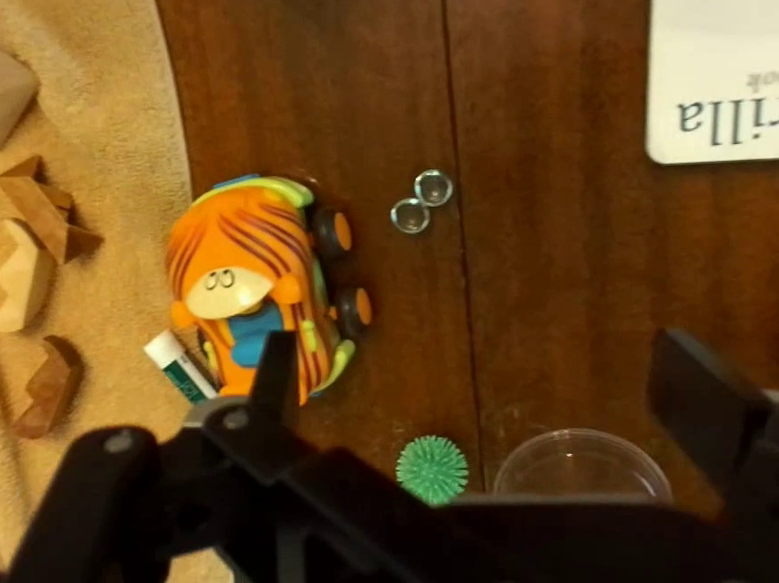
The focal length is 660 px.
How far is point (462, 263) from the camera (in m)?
0.348
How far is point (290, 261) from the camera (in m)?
0.311
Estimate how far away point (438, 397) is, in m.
0.371
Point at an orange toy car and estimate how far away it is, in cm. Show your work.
Position in the image: (244, 270)
Opposite edges: (173, 318), (323, 276)
Apparent span = sqrt((323 - 173)**2 + (318 - 276)**2) = 156 px
Real span ~ 7.9 cm
Distance = focal length * real span / apparent span = 660 * 7.9 / 156 = 33.4 cm
